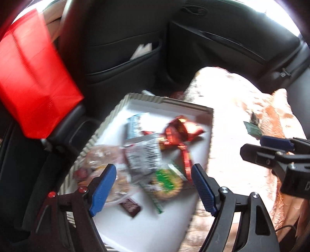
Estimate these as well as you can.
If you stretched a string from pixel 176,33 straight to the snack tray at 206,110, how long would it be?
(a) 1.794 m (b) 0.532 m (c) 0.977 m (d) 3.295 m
b
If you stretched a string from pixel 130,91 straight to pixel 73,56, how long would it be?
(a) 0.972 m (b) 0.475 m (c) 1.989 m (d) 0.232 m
d
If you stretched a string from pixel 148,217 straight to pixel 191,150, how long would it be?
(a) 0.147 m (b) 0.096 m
a
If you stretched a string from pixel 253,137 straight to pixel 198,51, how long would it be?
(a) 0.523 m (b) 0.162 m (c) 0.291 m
a
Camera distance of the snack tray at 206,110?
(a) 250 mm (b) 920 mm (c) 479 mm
a
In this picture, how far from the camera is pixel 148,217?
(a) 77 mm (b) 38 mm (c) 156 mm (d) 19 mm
c
